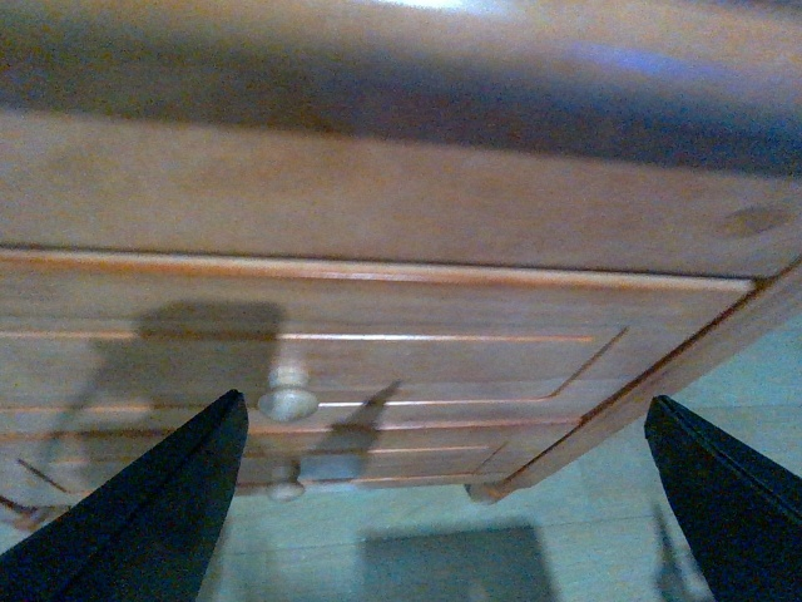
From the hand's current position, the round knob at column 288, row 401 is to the left.
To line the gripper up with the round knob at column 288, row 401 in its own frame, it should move 54 mm to the left and 65 mm down.
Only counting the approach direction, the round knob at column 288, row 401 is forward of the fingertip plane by 79 mm.
